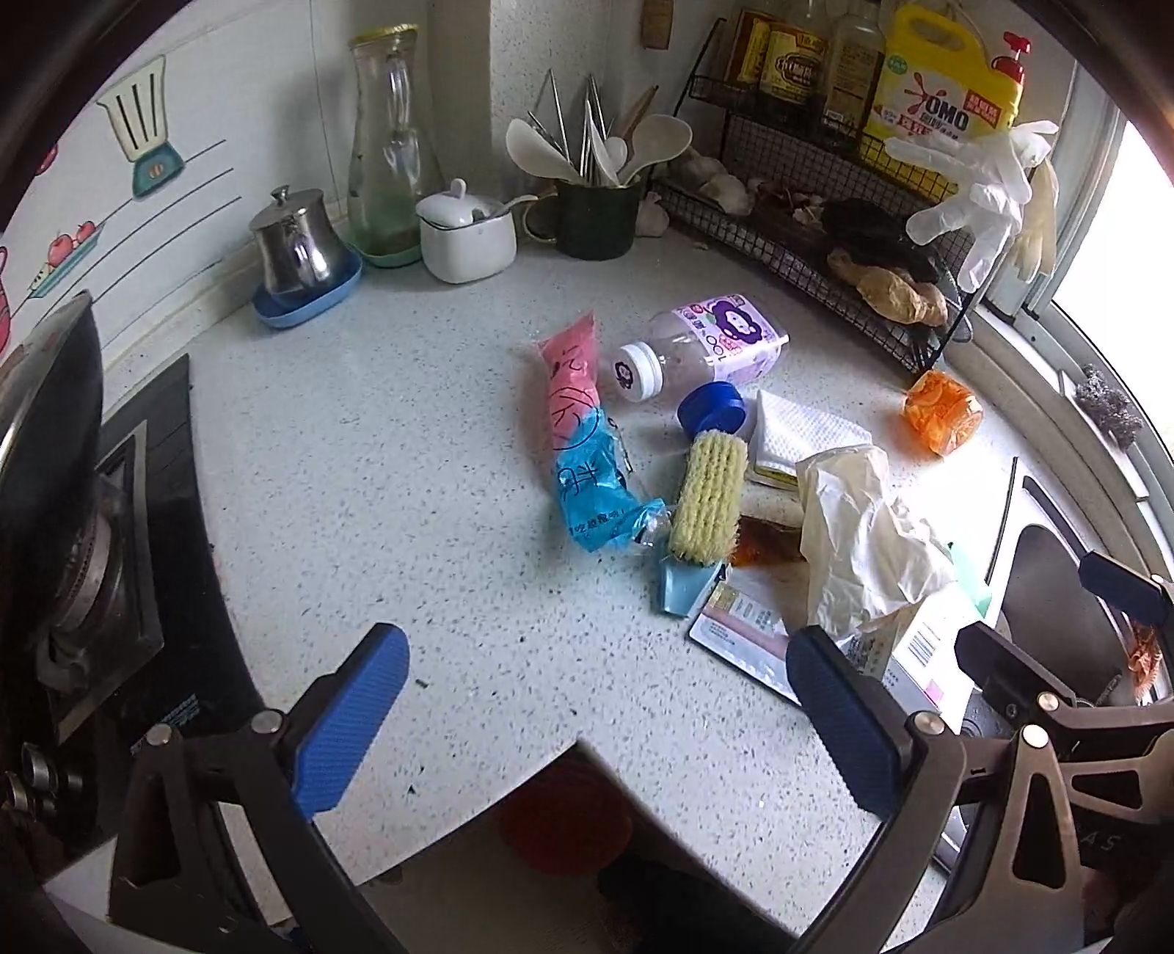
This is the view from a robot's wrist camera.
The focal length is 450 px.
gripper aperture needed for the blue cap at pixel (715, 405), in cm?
2.8cm
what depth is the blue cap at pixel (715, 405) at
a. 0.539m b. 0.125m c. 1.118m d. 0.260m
d
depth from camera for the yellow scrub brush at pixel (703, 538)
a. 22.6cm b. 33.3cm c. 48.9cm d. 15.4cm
a
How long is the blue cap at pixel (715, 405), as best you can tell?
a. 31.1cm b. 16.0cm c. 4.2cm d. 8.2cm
c
